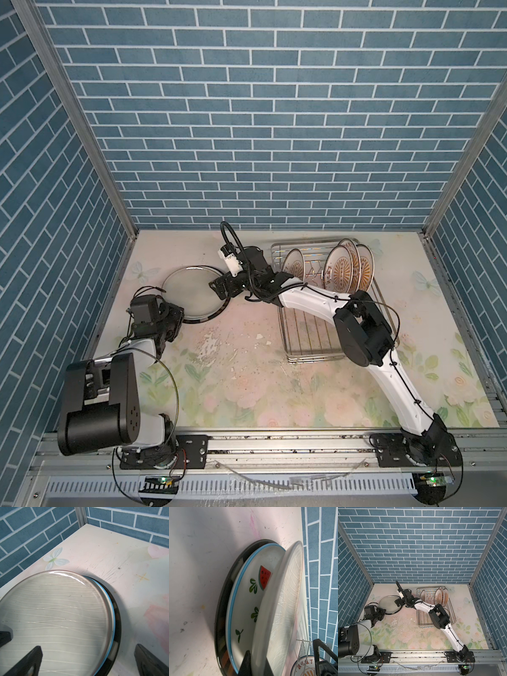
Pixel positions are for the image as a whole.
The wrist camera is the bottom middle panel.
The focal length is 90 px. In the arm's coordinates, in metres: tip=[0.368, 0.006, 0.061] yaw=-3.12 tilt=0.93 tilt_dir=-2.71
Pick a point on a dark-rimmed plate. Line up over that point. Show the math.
Dark-rimmed plate: at (221, 612)
Where the gripper would land: (223, 637)
Gap right in the image ≈ -0.018 m
Gap up in the image ≈ 0.039 m
Image right, in the arm's axes = (cos(yaw), sin(yaw)) = (cos(-3.12), sin(-3.12)) = (-1.000, -0.022)
Image up, in the arm's axes = (-sin(yaw), cos(yaw)) = (0.022, -1.000)
Move = gap right × image right + gap up × image up = -0.018 × (-1.000, -0.022) + 0.039 × (0.022, -1.000) = (0.019, -0.039) m
Goal = tip + move = (0.368, 0.006) + (0.019, -0.039) = (0.387, -0.033) m
Length of the move = √(0.019² + (-0.039)²) = 0.043 m
Lined up already (within 0.02 m)? 0.043 ≥ 0.02, so no
